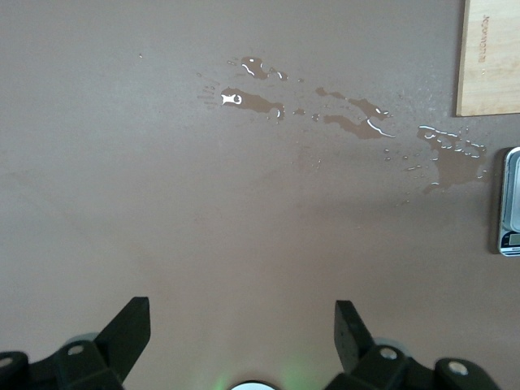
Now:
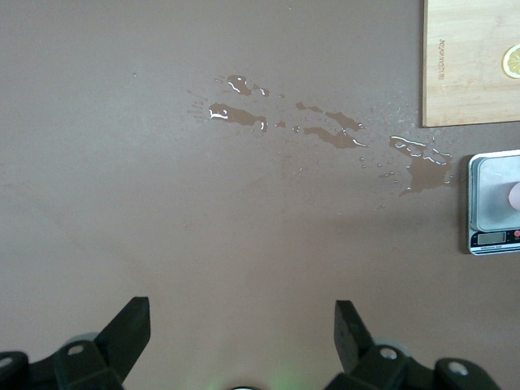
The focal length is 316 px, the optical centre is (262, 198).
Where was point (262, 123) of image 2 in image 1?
[278, 111]
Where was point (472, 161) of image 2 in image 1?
[510, 154]
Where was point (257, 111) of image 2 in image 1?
[273, 97]
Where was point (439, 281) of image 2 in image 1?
[464, 282]
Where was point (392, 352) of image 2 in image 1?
on the gripper
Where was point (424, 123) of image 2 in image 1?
[458, 112]
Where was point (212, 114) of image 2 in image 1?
[224, 99]
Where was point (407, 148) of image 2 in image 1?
[437, 139]
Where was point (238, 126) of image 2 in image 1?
[252, 113]
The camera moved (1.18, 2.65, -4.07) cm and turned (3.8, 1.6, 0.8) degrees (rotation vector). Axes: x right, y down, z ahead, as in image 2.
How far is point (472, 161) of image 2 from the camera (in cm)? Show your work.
Match in image 1: (510, 154)
Lens distortion: small
Corrected for the turn = (510, 154) rotated by (-3.8, -1.6, -0.8) degrees = (494, 173)
Disparity in x = 494 - 472 = 22 px
Pixels from centre = 494 - 262 = 232 px
Depth = (focal length * move right - pixels from centre * move ahead) / disparity = (316 * 1.18 - 232 * (-4.07)) / 22 = (372.88 - (-944.24)) / 22 = 1317.12 / 22 = 59.9 cm
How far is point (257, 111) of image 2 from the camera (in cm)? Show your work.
Match in image 1: (273, 97)
Lens distortion: small
Corrected for the turn = (273, 97) rotated by (-3.8, -1.6, -0.8) degrees = (263, 120)
Disparity in y = 120 - 111 = 9 px, too small to triangulate
Estimated depth ~ 60.3 cm
